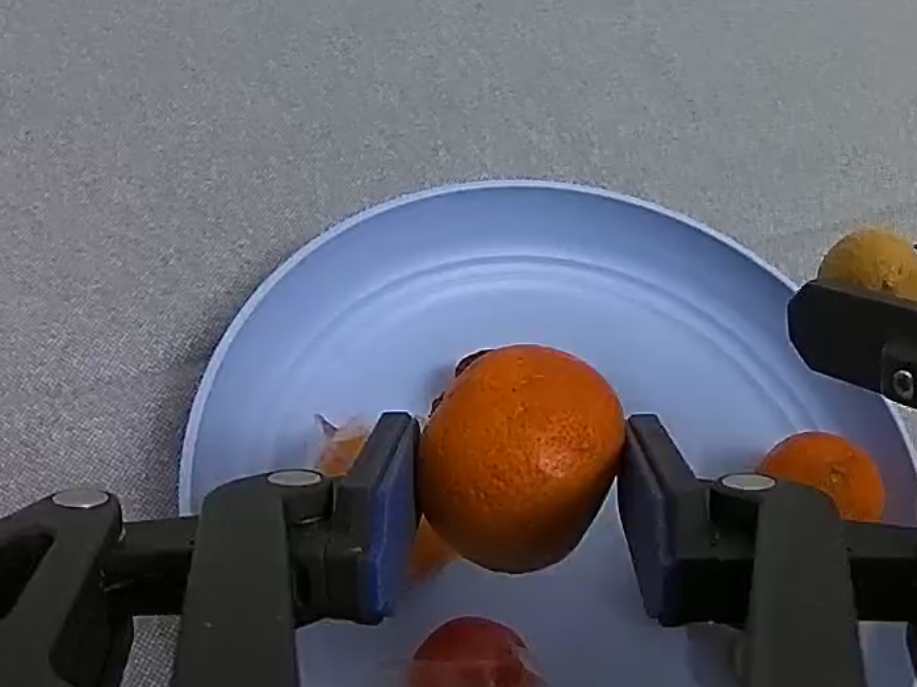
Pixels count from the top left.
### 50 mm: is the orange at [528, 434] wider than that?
No

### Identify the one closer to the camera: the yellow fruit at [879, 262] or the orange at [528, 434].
The orange

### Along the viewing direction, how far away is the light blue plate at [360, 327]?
265 mm

